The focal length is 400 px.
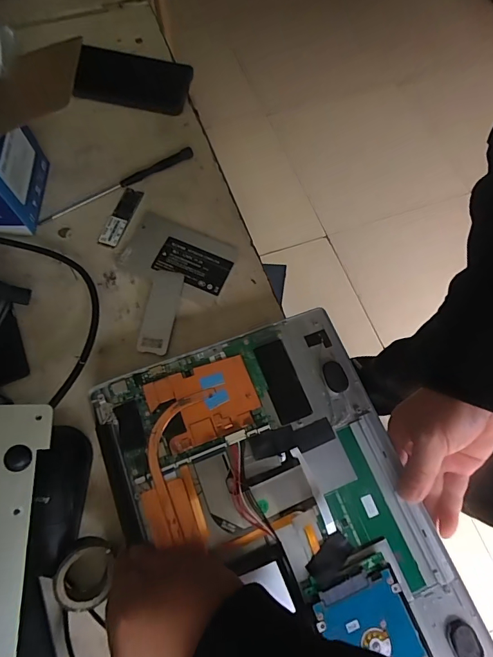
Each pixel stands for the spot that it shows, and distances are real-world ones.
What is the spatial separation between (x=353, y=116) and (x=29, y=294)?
181.5 cm

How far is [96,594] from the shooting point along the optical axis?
11.68 inches

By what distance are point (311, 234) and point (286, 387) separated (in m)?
1.093

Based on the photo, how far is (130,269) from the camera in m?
0.408

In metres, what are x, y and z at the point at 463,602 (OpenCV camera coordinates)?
(0.167, 0.211, 0.305)

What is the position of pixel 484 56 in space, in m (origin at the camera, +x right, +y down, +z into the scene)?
(1.037, -1.185, 1.726)

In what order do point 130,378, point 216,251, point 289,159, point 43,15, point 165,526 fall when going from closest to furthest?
1. point 165,526
2. point 130,378
3. point 216,251
4. point 43,15
5. point 289,159

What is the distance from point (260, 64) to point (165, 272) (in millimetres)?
1252

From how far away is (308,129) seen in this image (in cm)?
171.3

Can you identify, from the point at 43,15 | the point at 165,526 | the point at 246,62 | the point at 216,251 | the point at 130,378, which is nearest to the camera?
the point at 165,526

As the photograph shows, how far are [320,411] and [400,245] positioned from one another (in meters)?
1.221

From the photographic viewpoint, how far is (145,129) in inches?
18.44

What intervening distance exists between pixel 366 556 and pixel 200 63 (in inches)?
50.63

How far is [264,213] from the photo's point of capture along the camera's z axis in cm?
136.4

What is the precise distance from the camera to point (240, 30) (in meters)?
1.175

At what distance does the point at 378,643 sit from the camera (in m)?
0.286

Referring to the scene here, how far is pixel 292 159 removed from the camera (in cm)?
168.0

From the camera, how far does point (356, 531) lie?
320mm

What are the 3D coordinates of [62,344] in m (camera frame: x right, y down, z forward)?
(-0.177, 0.015, 0.380)

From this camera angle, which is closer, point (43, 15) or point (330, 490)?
point (330, 490)

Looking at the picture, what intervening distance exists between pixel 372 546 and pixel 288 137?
1623 mm

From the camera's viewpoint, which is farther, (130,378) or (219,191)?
(219,191)

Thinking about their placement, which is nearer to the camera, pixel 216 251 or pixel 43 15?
pixel 216 251
